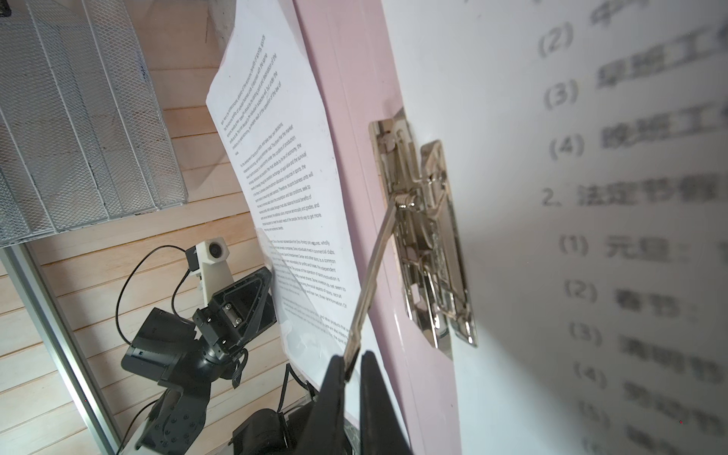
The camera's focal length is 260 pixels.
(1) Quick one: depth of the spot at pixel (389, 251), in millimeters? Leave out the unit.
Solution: 124
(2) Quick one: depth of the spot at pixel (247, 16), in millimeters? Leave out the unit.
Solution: 167
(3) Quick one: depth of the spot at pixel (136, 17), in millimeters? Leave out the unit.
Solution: 499
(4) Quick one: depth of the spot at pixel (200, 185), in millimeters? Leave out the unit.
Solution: 589
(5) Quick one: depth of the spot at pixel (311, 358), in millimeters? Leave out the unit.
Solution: 283
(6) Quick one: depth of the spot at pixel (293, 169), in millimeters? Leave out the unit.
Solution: 188
